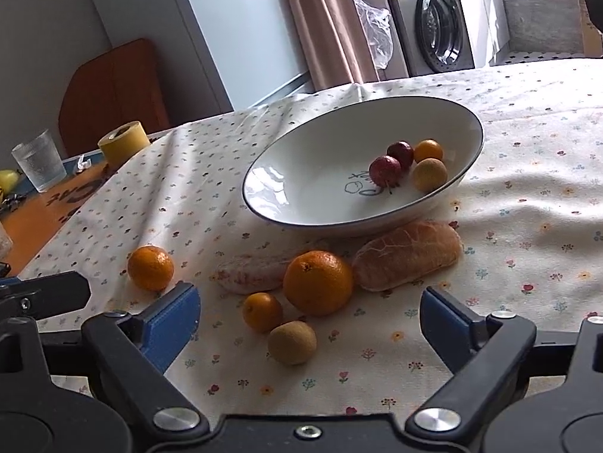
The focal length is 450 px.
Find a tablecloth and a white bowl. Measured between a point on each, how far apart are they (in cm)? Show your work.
Tablecloth: at (593, 221), depth ≈ 24.6 cm
White bowl: at (296, 203), depth ≈ 38.3 cm
Difference across the image ≈ 19.7 cm
Depth difference = 38.3 - 24.6 = 13.7 cm
Straight-line distance = √(difference across the image² + depth difference²) = √(19.7² + 13.7²) = 24.0 cm
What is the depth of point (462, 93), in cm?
49.5
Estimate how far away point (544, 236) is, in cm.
26.2
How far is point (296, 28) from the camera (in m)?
1.324
